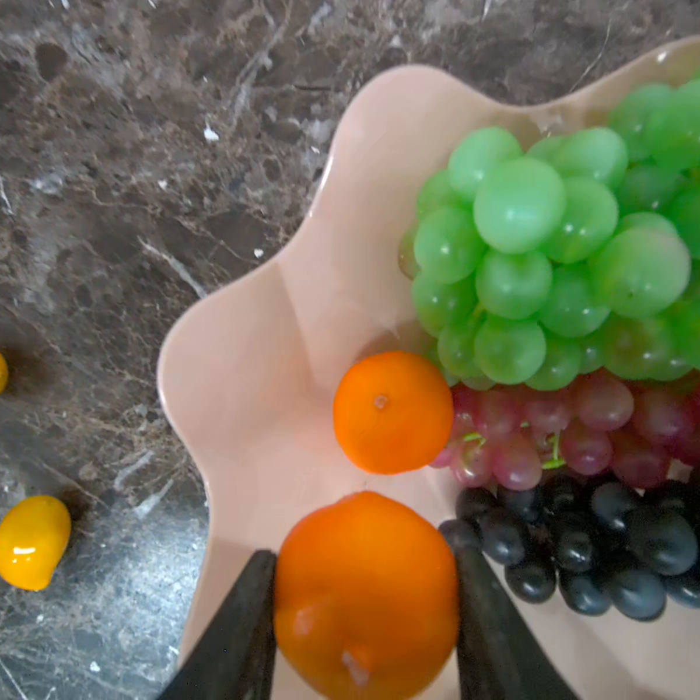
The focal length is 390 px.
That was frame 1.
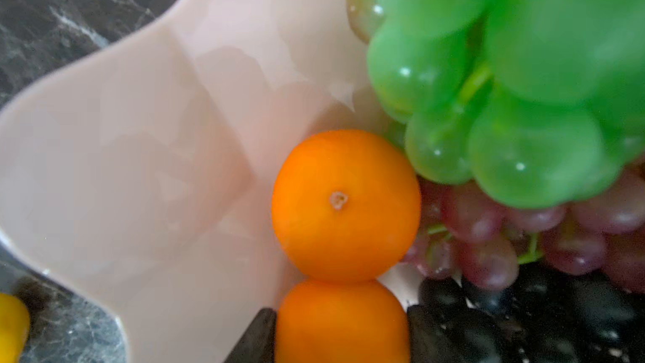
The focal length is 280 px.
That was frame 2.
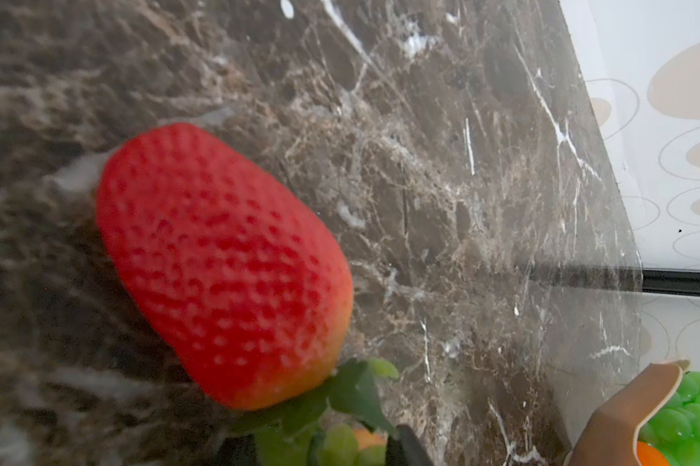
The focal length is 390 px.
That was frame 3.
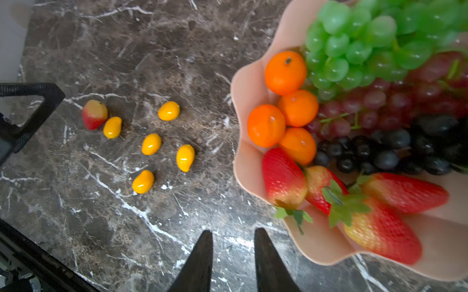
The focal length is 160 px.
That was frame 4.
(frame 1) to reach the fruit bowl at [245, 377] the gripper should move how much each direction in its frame Left 2 inches, up 1 inch and forward 2 inches
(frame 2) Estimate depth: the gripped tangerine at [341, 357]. 3 inches
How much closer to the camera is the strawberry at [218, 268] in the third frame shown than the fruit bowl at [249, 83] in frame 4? 5 inches
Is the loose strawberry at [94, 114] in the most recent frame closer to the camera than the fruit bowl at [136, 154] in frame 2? No
